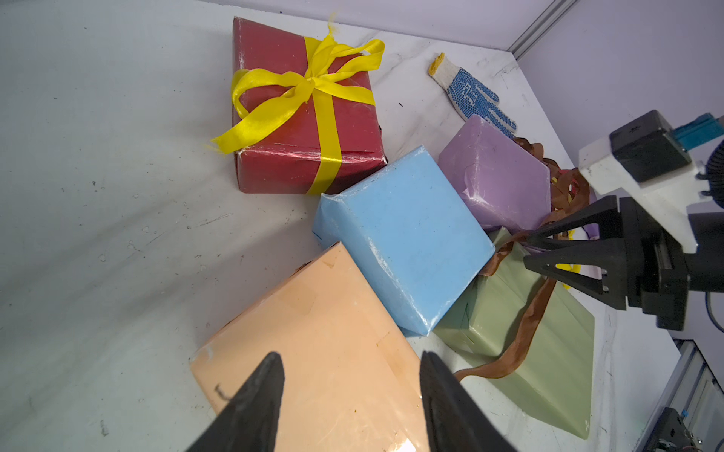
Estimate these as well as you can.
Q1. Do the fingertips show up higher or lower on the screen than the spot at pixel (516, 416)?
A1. In the photo, the fingertips appear higher than the spot at pixel (516, 416).

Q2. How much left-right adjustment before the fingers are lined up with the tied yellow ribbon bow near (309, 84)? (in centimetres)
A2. 4.1 cm left or so.

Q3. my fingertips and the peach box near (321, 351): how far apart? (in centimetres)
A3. roughly 9.5 cm

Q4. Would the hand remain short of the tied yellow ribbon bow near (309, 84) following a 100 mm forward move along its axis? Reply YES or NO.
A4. YES

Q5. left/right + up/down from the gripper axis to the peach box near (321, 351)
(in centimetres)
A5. It's 2.4 cm left and 7.0 cm down in the gripper's frame.

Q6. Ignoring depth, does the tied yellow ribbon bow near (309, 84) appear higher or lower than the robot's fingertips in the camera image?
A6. The tied yellow ribbon bow near (309, 84) is higher in the camera image.

